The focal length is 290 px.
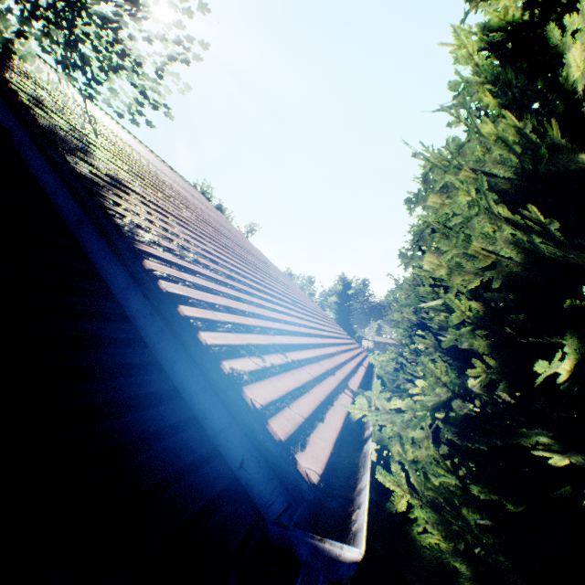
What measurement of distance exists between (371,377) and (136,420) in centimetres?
629

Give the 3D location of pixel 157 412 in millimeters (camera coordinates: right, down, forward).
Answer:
(-616, 549, 1336)

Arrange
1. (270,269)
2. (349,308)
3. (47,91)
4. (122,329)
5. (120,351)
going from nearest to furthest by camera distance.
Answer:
(120,351) < (122,329) < (47,91) < (270,269) < (349,308)

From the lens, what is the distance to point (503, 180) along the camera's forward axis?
8.09 ft

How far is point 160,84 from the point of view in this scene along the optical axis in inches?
129

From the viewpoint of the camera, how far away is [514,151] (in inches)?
91.4

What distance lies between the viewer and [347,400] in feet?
9.21

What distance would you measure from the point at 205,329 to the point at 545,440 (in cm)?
270

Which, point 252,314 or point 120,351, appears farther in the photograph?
point 252,314

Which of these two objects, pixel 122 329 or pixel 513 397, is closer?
pixel 122 329

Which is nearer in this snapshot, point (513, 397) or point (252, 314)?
point (252, 314)

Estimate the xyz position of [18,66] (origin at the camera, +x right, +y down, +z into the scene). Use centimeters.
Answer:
(-287, -237, 307)

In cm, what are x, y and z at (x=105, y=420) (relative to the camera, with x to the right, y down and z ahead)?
(-71, 49, 111)

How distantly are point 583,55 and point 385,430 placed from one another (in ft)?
10.9

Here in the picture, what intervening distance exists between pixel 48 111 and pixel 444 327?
4698 mm

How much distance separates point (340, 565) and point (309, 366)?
1.65m

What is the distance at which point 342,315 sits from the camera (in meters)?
53.8

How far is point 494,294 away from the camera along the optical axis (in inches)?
110

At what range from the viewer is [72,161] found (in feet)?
6.68

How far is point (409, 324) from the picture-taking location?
8.64 metres

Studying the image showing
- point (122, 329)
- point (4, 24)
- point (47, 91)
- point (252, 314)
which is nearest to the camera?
point (122, 329)

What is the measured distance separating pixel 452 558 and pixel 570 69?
347 cm

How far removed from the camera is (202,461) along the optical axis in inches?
51.9
